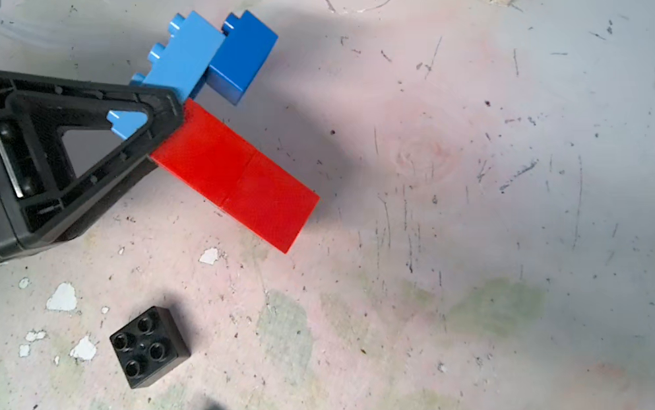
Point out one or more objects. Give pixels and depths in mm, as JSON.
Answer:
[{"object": "long light-blue studded plastic brick", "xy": [187, 60], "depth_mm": 192}]

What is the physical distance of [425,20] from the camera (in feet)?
1.020

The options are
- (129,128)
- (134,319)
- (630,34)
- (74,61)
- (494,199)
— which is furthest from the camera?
(74,61)

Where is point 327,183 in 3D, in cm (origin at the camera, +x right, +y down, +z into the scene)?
(-0.1, -1.2, 28.2)

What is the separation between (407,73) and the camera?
0.300 m

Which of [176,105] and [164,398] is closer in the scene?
[176,105]

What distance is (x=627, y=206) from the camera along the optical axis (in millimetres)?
264

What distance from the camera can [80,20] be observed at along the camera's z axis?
338 mm

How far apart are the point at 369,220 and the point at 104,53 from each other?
0.234 m

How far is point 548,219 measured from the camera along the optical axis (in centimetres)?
26.5

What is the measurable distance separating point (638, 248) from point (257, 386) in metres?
0.220

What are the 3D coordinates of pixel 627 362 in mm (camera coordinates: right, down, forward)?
(151, 75, 242)

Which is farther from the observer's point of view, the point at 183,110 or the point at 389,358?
the point at 389,358

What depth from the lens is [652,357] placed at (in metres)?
0.242

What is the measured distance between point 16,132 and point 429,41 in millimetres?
247

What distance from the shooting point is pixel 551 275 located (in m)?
0.256

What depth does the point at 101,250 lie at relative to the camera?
281 millimetres
